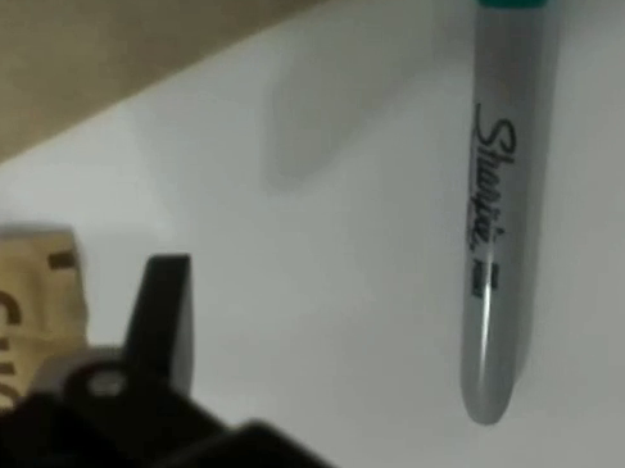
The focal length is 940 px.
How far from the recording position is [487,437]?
8.13 inches

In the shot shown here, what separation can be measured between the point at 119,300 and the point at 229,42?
5.7 centimetres

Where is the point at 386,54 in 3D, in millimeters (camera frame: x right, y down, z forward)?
(14, -33, 174)

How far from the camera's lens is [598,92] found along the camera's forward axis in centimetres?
17.9

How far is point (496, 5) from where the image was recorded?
0.537ft

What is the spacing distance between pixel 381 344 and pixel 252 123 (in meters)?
0.05

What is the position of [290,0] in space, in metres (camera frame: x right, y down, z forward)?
(-0.004, -0.042, 0.167)

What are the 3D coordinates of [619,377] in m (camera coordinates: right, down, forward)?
(0.064, 0.030, 0.203)

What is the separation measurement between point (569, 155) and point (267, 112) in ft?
0.19

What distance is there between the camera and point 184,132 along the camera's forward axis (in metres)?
0.18

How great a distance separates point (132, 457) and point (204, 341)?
9.2cm

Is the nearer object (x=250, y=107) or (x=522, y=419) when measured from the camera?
(x=250, y=107)

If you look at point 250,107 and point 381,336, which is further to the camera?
point 381,336

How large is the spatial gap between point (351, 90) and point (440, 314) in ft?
0.17

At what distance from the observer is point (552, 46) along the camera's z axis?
0.575ft

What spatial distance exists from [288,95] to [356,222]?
0.03 m

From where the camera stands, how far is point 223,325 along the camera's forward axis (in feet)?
0.63

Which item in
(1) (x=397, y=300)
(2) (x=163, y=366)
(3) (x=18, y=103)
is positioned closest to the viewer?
(2) (x=163, y=366)

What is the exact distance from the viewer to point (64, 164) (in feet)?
0.58

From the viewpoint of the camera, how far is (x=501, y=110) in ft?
0.57

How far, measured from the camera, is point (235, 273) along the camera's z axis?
7.42 inches

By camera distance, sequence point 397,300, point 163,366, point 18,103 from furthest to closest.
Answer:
point 397,300
point 18,103
point 163,366

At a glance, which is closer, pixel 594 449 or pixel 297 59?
pixel 297 59
